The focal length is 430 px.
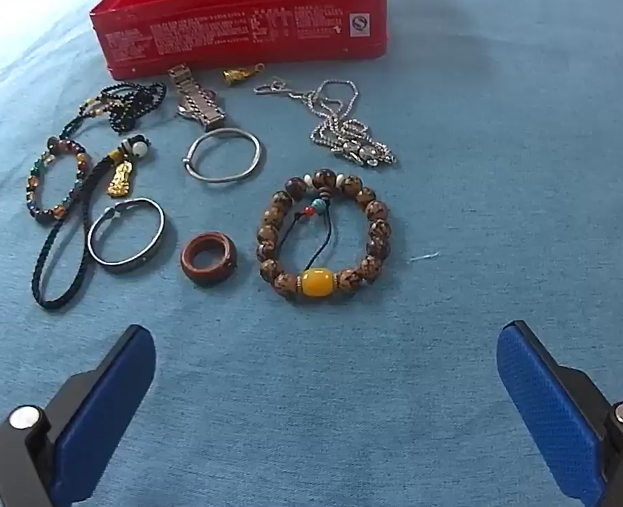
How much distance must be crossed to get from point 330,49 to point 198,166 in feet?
0.466

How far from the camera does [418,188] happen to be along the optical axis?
0.748 ft

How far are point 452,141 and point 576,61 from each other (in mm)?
182

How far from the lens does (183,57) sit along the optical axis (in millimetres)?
310

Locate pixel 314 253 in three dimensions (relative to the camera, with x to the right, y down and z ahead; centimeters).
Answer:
(0.2, 0.0, 21.2)

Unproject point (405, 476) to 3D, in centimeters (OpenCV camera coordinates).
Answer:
(3.6, 8.9, 14.9)

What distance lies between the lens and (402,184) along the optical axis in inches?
9.11

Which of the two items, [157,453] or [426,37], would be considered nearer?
[157,453]

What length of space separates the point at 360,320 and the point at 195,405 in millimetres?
82

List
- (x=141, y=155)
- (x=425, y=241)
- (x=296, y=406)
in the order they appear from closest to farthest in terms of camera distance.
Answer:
(x=296, y=406), (x=425, y=241), (x=141, y=155)

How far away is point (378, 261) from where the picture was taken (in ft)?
0.645

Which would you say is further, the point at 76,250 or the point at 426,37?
the point at 426,37

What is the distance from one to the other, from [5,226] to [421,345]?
0.271 meters

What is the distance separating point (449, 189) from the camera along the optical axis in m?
0.226

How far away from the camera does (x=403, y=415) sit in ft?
0.538

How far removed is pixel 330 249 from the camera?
212 mm

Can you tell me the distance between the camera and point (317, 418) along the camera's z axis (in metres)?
0.167

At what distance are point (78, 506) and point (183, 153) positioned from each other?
8.46 inches

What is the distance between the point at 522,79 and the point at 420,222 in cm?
17.1

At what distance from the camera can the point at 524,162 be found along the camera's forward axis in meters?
0.233

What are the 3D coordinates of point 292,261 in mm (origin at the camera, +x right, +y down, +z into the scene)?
(-10, 4, 210)

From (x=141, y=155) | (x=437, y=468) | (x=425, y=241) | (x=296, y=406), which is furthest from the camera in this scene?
(x=141, y=155)

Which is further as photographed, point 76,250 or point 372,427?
point 76,250
